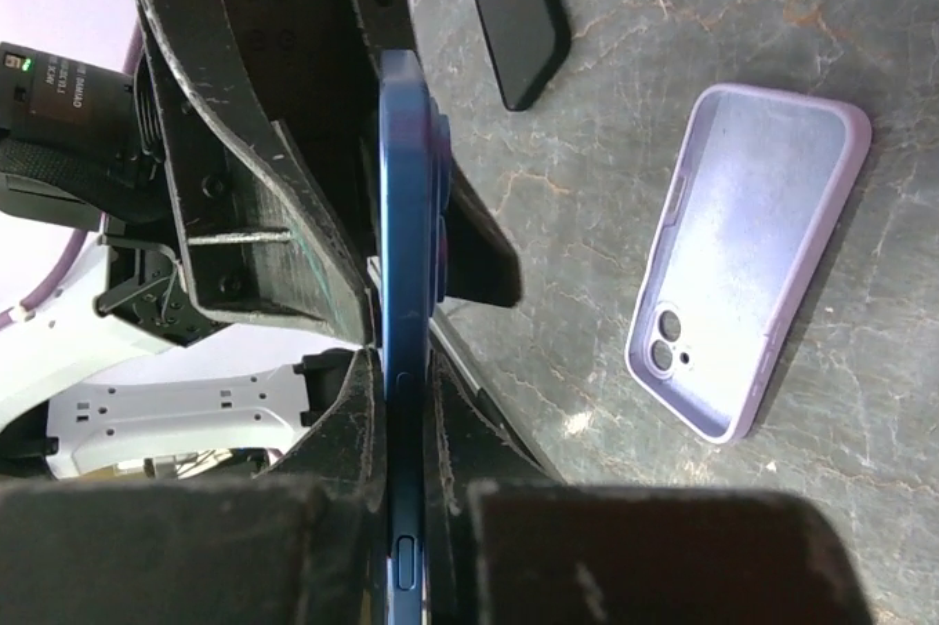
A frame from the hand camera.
nearest to cam (the lavender case at pixel (773, 142)|the black rubbery phone case at pixel (537, 44)) = The lavender case.
the lavender case at pixel (773, 142) size along longest axis = 15.6 centimetres.
